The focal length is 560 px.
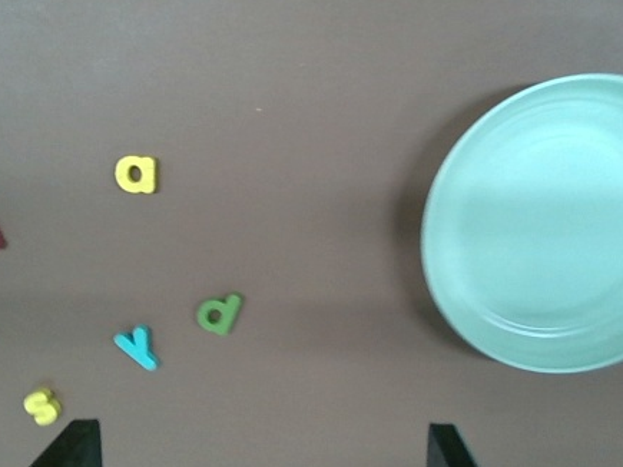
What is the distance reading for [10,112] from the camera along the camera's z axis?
0.36 meters

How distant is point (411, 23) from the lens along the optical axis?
351mm

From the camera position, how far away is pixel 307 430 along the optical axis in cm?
42.2

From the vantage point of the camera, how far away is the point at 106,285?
391mm

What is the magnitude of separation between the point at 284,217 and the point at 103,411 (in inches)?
8.06

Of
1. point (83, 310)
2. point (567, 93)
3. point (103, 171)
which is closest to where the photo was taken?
point (567, 93)

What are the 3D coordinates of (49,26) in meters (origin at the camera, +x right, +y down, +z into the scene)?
(-0.167, -0.132, 0.349)

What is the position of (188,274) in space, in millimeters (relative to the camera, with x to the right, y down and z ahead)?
(-87, 29, 390)

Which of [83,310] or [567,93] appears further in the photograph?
[83,310]

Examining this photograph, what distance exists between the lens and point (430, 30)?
0.35 meters

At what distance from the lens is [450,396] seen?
41.5 cm

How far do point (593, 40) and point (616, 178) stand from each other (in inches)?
3.59

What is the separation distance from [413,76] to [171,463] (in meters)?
0.34

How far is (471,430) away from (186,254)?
0.25m

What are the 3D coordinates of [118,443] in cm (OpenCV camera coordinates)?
(-14.9, 16.2, 42.3)

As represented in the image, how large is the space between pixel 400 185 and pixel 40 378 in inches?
11.77

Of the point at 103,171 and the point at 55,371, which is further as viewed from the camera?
the point at 55,371

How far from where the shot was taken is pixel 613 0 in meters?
0.35

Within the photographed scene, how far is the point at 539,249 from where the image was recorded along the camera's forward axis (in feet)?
1.25

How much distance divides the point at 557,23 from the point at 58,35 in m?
0.32

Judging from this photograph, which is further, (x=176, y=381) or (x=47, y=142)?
(x=176, y=381)

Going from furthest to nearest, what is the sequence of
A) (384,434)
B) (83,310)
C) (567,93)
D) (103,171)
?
(384,434)
(83,310)
(103,171)
(567,93)

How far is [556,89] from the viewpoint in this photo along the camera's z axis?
0.34 metres
